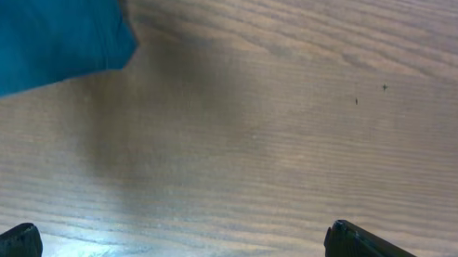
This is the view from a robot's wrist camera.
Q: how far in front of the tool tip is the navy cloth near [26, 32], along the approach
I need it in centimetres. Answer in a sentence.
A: Along the gripper's pointing direction, the navy cloth near [26, 32] lies ahead of the fingertips by 13.3 cm.
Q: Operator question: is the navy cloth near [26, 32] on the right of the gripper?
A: No.
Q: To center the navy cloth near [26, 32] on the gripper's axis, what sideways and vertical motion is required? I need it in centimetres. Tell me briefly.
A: Move 10.3 cm left and 4.4 cm up.
